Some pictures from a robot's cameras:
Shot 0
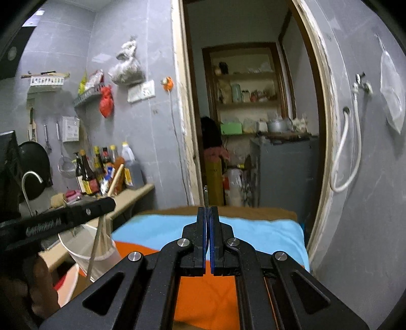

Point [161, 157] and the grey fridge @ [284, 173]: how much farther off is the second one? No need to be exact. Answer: The camera's distance to the grey fridge @ [284, 173] is greater than its distance to point [161, 157] by 22 cm.
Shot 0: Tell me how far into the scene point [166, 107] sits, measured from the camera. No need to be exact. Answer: From the lens, point [166, 107] is about 69 cm away.
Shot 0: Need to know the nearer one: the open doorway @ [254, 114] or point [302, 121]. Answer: When the open doorway @ [254, 114] and point [302, 121] are compared by distance to the camera, the closer is point [302, 121].
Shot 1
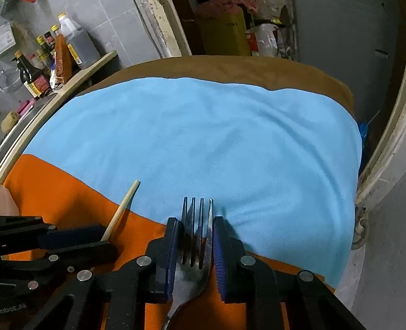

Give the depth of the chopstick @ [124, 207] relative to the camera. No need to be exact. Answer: In this image, the depth of the chopstick @ [124, 207] is roughly 14 cm.
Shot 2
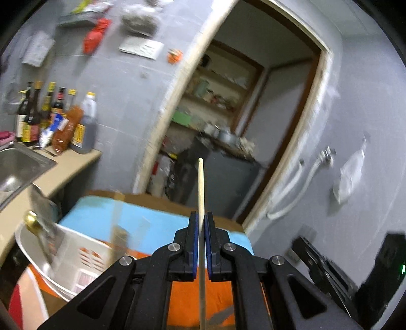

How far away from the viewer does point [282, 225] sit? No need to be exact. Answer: Point [282, 225] sits 84 cm from the camera.
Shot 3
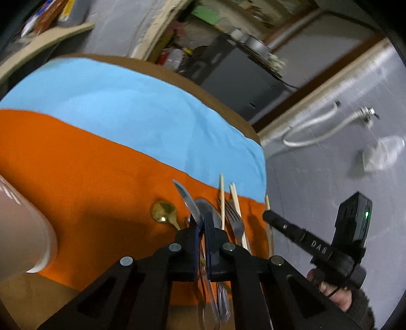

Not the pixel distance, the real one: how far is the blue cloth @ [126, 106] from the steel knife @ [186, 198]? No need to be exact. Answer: The 3D distance between the blue cloth @ [126, 106] and the steel knife @ [186, 198] comes to 14 cm.
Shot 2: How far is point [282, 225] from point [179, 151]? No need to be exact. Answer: The 3D distance between point [282, 225] and point [179, 151] comes to 142 cm.
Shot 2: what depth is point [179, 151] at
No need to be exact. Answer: Point [179, 151] appears at a camera distance of 188 cm.
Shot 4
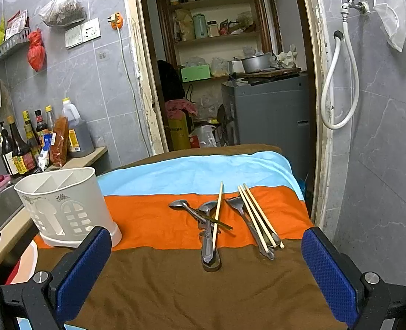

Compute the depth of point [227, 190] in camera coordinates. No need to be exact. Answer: Relative to the camera, point [227, 190] sits at a depth of 45 cm.
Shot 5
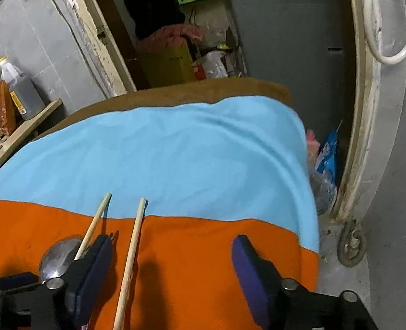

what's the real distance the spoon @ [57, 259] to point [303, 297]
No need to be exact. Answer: The estimated distance from point [303, 297] to the spoon @ [57, 259] is 17 cm.
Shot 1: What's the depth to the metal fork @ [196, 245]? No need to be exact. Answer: The camera is separated from the metal fork @ [196, 245] by 11 cm.
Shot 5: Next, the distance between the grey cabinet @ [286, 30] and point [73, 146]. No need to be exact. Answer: Measured in 3D, the distance from the grey cabinet @ [286, 30] to point [73, 146] is 84 cm.
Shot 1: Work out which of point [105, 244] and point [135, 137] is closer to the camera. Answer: Point [105, 244] and point [135, 137] differ in depth, and the closer of them is point [105, 244].
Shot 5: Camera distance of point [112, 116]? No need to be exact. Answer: The distance from the camera to point [112, 116] is 28 cm.
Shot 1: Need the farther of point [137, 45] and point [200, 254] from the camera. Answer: From the camera's viewpoint, the farther of point [137, 45] and point [200, 254] is point [137, 45].
